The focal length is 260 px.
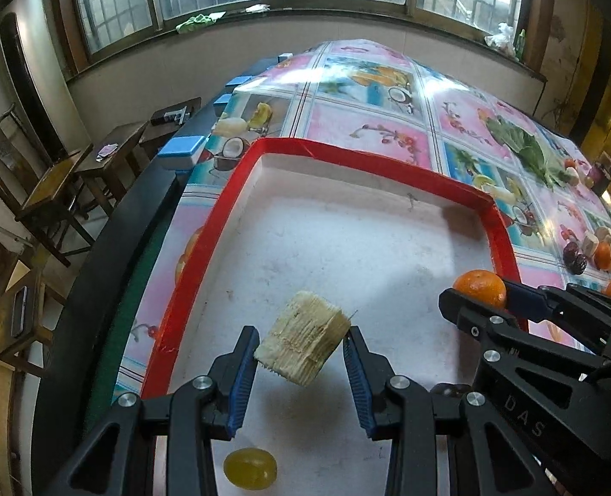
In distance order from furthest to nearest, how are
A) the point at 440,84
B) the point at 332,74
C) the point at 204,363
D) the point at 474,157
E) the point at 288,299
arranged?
the point at 440,84 → the point at 332,74 → the point at 474,157 → the point at 288,299 → the point at 204,363

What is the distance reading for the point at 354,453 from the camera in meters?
0.100

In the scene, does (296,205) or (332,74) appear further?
(332,74)

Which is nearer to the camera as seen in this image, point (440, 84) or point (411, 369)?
point (411, 369)

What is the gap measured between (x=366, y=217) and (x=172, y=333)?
0.468ft

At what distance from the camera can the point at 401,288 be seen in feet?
0.500

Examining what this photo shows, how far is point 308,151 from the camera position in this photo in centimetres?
18.4

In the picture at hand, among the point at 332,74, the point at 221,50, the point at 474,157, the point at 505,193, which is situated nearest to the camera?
the point at 505,193

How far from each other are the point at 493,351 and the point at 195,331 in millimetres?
141

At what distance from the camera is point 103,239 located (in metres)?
0.185

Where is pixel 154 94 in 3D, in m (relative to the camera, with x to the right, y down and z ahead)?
(-0.782, -0.827, 1.038)

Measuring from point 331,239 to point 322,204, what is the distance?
0.030m

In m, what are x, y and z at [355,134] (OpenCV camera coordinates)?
(0.047, -0.106, 0.227)

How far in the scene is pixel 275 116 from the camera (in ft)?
0.744

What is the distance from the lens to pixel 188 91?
104.7 centimetres

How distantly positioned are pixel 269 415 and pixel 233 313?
0.060 meters

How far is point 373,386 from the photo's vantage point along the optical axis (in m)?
0.073

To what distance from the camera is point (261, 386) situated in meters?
0.119

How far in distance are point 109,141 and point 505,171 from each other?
1337mm

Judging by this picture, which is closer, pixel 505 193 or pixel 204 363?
pixel 204 363

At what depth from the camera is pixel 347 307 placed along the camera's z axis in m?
0.145

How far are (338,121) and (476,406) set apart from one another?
0.244 metres

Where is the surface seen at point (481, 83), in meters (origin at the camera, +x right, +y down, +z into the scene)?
(0.825, -0.792, 0.842)
